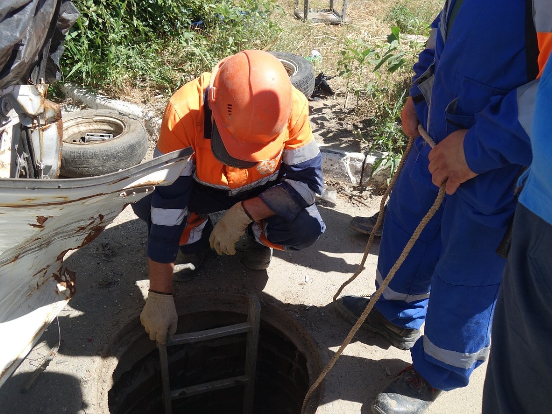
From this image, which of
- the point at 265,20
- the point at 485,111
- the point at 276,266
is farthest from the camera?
the point at 265,20

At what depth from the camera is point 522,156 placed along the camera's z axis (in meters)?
1.44

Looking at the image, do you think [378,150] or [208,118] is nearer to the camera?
[208,118]

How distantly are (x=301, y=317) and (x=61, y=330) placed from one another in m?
1.30

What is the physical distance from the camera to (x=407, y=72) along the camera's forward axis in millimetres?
4809

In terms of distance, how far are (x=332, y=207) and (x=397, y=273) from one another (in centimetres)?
142

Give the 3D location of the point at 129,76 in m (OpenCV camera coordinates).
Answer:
(-1.51, -1.34, 4.77)

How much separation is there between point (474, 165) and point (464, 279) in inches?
19.5

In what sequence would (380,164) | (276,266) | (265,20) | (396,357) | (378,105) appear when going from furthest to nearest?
(265,20)
(378,105)
(380,164)
(276,266)
(396,357)

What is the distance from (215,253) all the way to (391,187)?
132 cm

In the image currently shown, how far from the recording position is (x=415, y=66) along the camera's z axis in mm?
2088

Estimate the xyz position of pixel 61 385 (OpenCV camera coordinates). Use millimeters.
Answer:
(-1021, 850, 2209)

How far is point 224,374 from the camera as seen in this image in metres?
3.35

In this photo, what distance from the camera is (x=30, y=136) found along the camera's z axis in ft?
8.85

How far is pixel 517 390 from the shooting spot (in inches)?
51.6

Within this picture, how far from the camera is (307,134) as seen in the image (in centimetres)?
239

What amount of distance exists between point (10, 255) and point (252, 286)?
63.1 inches

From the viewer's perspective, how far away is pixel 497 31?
1488 millimetres

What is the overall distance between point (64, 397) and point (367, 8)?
801 cm

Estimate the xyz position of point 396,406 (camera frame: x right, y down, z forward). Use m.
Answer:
(0.56, 0.93, 2.15)

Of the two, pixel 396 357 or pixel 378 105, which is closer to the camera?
pixel 396 357

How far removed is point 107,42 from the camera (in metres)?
4.68

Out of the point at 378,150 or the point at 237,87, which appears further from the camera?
the point at 378,150
